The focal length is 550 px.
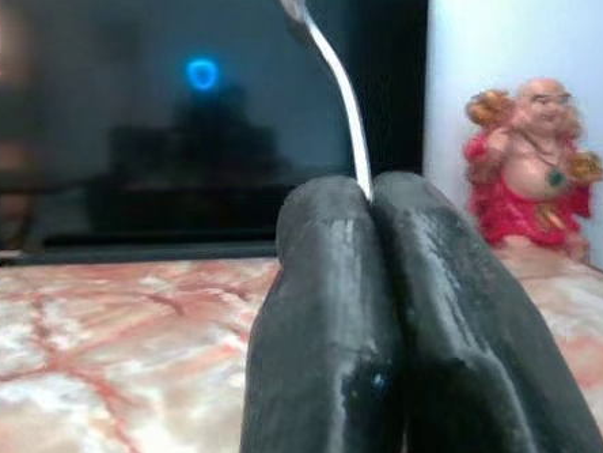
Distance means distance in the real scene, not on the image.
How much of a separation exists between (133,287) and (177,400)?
0.317 meters

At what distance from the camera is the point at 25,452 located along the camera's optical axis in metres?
0.378

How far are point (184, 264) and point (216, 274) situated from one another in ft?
0.245

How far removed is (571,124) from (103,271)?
42.25 inches

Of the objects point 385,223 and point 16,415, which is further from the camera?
point 16,415

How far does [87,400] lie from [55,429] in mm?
41

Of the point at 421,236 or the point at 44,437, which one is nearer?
the point at 421,236

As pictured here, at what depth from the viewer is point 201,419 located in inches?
16.34

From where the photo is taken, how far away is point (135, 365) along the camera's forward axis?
0.506 metres

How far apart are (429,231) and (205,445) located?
35.7 centimetres

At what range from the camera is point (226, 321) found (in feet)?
2.010

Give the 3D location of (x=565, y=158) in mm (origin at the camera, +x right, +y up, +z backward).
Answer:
(609, 156, -1250)

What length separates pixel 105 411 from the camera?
0.428m

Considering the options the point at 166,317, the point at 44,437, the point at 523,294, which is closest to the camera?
the point at 523,294

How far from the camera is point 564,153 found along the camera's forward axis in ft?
4.137

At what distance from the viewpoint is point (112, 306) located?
0.661 metres

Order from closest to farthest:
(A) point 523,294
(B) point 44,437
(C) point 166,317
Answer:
(A) point 523,294, (B) point 44,437, (C) point 166,317

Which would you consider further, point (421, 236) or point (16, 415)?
point (16, 415)

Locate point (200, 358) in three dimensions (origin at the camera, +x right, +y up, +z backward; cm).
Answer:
(-9.6, -12.5, -52.0)

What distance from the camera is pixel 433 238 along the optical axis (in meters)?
0.069

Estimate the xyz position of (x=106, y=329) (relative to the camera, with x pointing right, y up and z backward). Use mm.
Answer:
(-209, -111, -590)

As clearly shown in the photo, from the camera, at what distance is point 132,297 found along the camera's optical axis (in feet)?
2.278

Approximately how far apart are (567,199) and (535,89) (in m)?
0.262
